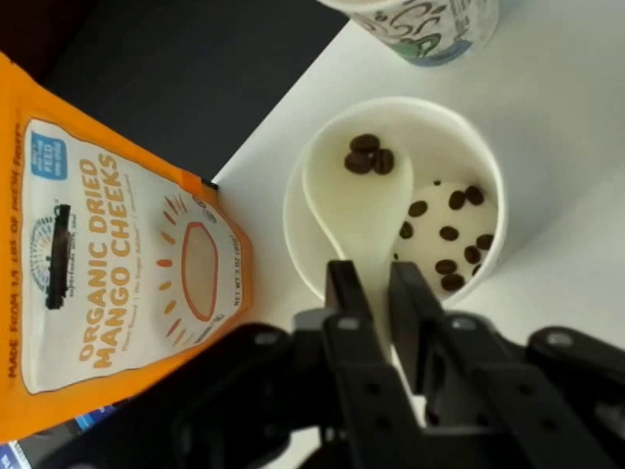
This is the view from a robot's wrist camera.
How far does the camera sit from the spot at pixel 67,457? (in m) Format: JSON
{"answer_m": 0.084}
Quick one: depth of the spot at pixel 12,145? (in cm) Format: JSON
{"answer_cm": 21.4}
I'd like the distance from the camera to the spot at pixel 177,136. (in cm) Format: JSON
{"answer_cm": 71.6}
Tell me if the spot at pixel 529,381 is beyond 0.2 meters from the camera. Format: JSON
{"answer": false}
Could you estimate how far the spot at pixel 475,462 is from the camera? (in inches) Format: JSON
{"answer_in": 3.6}
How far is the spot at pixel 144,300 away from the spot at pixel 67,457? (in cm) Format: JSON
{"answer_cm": 19.9}
